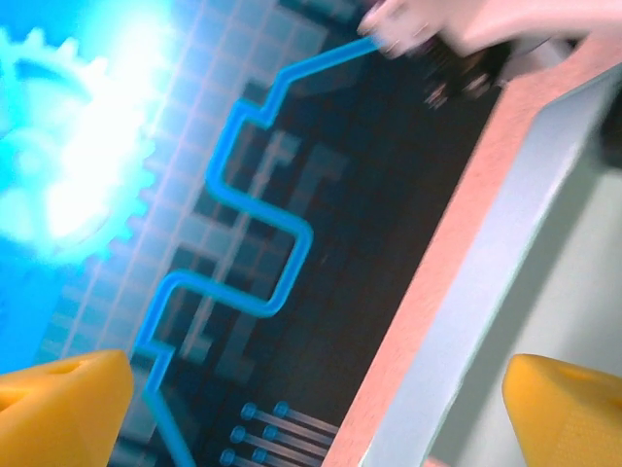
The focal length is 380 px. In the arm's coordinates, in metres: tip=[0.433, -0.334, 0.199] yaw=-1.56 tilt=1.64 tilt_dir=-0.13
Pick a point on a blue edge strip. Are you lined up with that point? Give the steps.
Blue edge strip: pixel (245, 111)
Going straight down, the gripper lands: right of the picture
Gap right in the picture ≈ 0.016 m (measured in the arm's xy plane; from this camera angle, the point appears left of the landing spot)
Gap up in the picture ≈ 0.396 m
Picture right, in the arm's axes = (cos(yaw), sin(yaw)) = (cos(-1.56), sin(-1.56)) = (0.011, -1.000)
Picture up, in the arm's axes = (-sin(yaw), cos(yaw)) = (1.000, 0.011)
Move = gap right × picture right + gap up × picture up = 0.016 × (0.011, -1.000) + 0.396 × (1.000, 0.011) = (0.396, -0.012) m
Goal = tip + move = (0.433, -0.334) + (0.396, -0.012) = (0.829, -0.346) m
Length of the move = √(0.396² + (-0.012)²) = 0.396 m
Lined up (within 0.02 m)? 0.396 ≥ 0.02, so no
